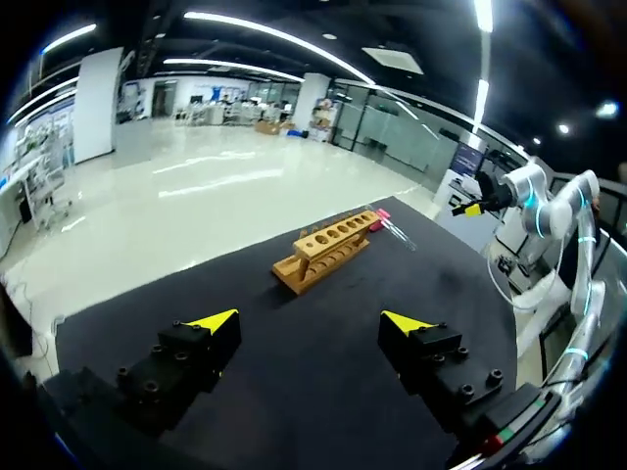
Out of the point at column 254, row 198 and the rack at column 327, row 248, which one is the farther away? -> the point at column 254, row 198
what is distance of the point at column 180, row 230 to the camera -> 153.9 cm
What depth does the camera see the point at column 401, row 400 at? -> 19.6 cm
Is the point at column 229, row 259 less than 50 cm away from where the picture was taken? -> yes
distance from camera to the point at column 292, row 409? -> 17.2 cm
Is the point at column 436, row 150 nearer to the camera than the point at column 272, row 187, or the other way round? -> the point at column 272, row 187
